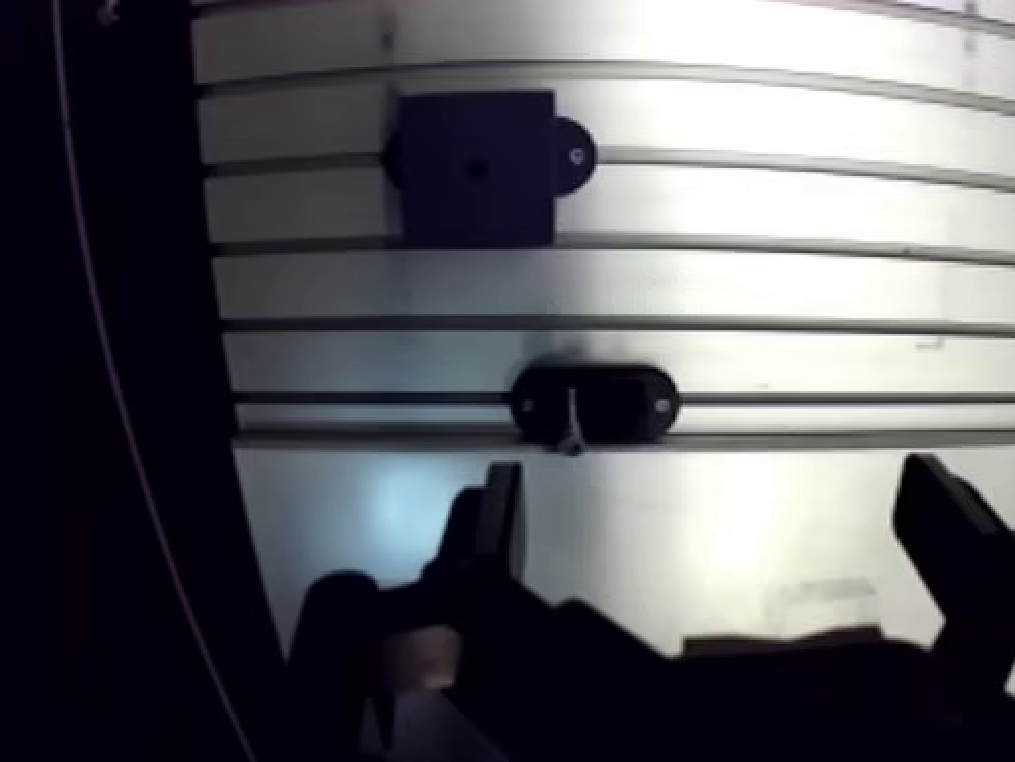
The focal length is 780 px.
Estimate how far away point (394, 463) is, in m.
0.486
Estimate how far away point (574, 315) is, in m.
0.463
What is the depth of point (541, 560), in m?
0.523
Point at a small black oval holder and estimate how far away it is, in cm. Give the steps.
Location: (594, 400)
Opposite edges: (509, 406), (679, 406)
Size in pixels = 679 - 509 = 170 px
Real size: about 10.4 cm
Depth = focal length * real size / size in pixels = 780 * 10.4 / 170 = 47.7 cm
